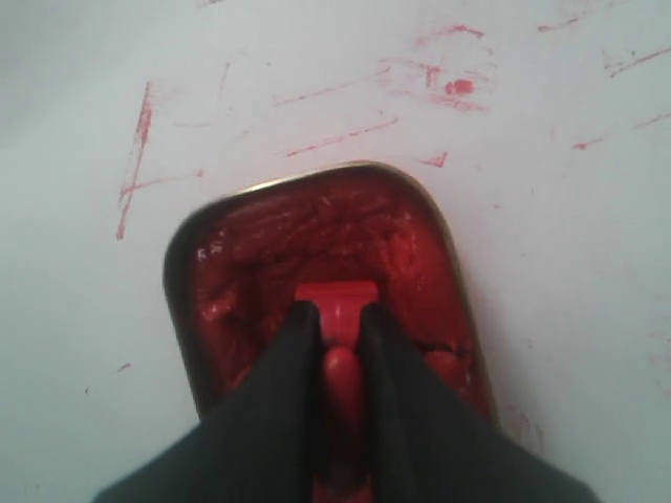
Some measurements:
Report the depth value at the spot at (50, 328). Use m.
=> roughly 0.181 metres
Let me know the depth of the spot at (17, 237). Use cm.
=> roughly 18.1 centimetres
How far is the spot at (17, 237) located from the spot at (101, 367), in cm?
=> roughly 5.4 centimetres
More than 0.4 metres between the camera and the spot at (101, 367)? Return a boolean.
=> false
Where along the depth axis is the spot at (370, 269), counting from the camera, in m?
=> roughly 0.142 metres
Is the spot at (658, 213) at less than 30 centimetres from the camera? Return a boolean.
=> true
